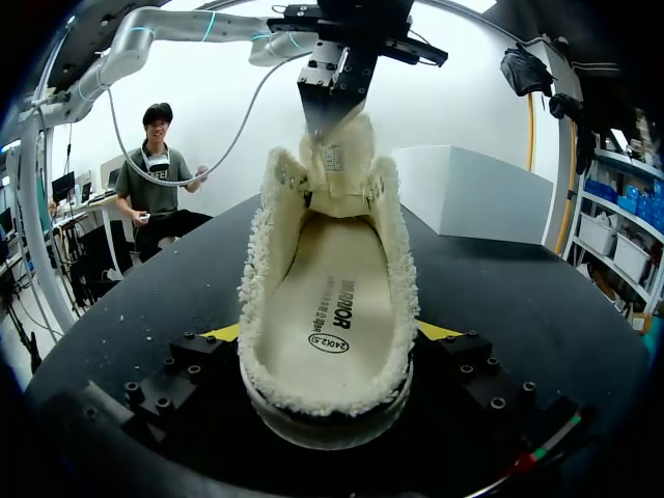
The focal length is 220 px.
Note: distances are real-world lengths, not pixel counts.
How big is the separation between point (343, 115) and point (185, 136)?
192.5 cm

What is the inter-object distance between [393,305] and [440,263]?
17.2 centimetres

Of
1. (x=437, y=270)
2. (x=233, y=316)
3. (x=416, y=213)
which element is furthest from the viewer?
(x=416, y=213)

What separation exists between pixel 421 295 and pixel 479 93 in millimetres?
1890

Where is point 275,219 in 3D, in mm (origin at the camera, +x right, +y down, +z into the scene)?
(-30, -14, 110)

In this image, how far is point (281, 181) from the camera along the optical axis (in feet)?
0.413

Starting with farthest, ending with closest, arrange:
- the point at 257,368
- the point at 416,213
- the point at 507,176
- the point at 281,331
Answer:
1. the point at 416,213
2. the point at 507,176
3. the point at 281,331
4. the point at 257,368

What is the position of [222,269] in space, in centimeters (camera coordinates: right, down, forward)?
(-10.7, 2.1, 19.3)

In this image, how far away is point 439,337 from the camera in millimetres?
80

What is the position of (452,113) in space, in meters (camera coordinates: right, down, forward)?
(0.877, -0.977, 1.197)

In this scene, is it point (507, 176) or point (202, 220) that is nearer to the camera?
point (507, 176)

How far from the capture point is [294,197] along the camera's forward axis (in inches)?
5.96

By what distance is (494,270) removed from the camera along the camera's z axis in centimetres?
21.0

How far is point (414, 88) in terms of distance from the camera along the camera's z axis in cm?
116.8

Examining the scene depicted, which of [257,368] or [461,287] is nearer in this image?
[257,368]

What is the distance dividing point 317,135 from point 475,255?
0.828 ft

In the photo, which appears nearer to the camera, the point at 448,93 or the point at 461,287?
the point at 461,287

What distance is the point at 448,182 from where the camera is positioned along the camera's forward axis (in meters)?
0.283

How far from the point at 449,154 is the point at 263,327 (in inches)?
12.57

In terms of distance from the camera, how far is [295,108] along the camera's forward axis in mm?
1283

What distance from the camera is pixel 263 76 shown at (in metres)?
1.173

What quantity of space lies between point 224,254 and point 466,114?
5.842 feet

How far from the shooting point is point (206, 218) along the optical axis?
125.3 cm
